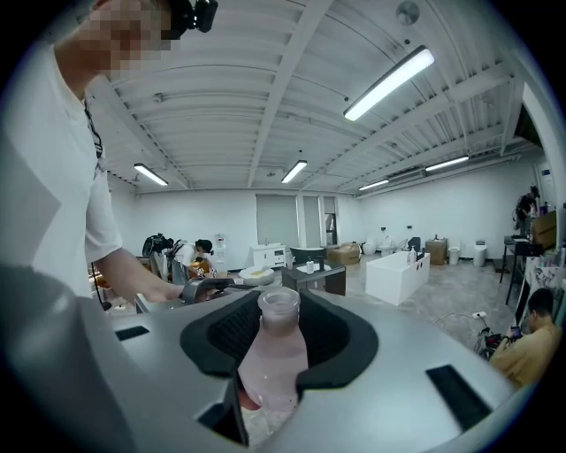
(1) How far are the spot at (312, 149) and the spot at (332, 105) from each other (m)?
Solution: Roughly 1.211 m
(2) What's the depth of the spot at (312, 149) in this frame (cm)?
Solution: Roughly 261.4 cm
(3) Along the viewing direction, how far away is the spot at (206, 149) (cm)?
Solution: Roughly 222.9 cm
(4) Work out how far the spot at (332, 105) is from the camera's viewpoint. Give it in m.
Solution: Roughly 1.403 m
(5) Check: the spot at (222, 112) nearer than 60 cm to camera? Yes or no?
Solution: No
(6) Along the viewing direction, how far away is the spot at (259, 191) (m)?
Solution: Roughly 4.592 m
